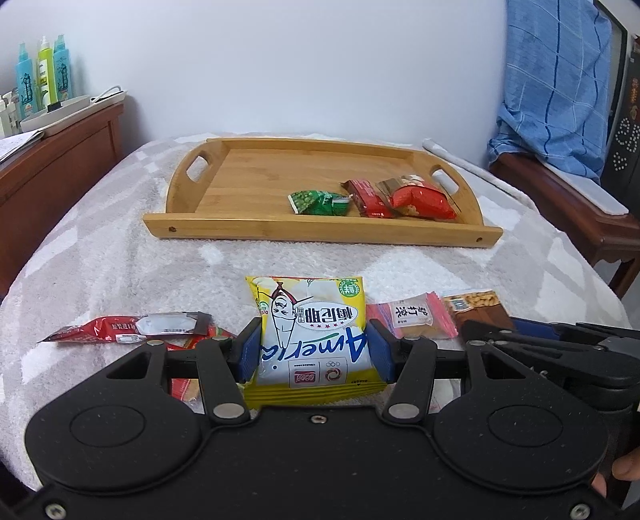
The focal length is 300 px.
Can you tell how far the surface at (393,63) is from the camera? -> 579 mm
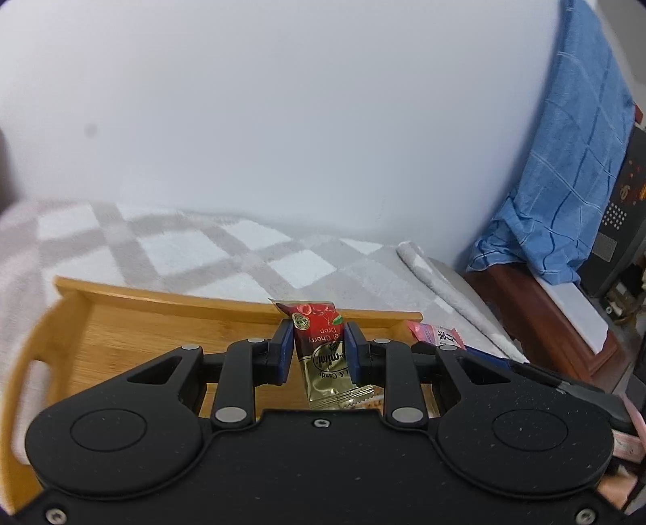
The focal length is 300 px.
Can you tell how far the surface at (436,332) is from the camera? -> 213 mm
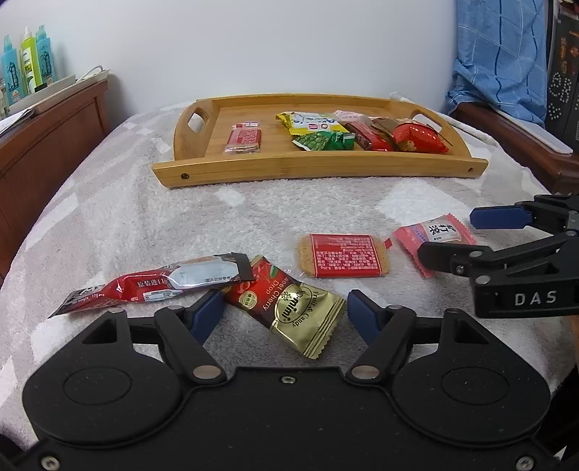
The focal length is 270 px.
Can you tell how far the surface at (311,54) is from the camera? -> 572 mm
